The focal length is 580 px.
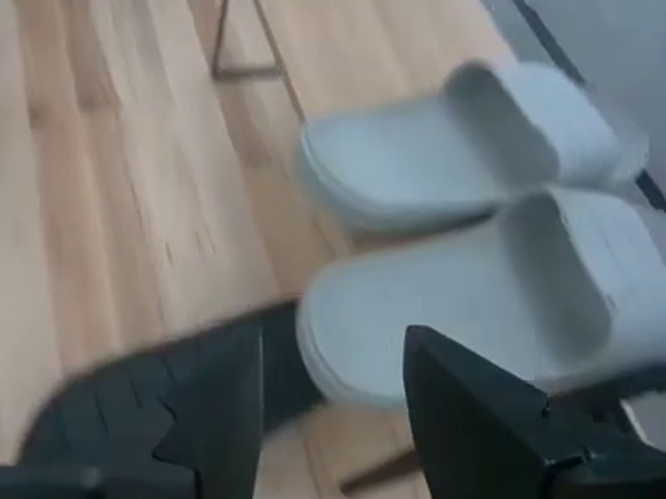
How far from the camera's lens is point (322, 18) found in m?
0.433

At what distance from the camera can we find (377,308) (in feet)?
0.980

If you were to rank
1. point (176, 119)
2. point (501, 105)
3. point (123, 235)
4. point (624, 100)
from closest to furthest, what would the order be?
point (501, 105), point (123, 235), point (176, 119), point (624, 100)

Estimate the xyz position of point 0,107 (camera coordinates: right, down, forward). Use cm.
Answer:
(-29.7, -12.7, 48.7)

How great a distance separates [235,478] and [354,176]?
254mm

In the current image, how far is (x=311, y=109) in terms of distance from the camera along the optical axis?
38.5 cm

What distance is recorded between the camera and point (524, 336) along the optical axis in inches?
12.41

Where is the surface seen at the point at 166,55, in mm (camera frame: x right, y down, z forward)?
(-170, -196, 568)

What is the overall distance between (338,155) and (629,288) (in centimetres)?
16.4

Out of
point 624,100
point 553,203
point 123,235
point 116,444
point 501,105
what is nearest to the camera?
point 116,444

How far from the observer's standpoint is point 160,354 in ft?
1.201

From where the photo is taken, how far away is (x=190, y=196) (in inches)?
19.61

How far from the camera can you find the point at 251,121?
0.558 m

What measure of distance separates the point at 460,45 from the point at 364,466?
33.2 cm

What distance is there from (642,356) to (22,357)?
1.282 ft

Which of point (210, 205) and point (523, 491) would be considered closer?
point (523, 491)

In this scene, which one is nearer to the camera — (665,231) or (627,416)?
(665,231)

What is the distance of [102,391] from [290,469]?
0.482 ft

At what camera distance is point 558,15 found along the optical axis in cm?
238.8

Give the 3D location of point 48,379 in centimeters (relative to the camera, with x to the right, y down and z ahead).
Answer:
(-20.2, 9.2, 39.1)

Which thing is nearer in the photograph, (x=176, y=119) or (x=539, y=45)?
(x=176, y=119)

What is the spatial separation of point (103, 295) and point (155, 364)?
0.103 metres

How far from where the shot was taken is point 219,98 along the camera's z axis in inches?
22.05
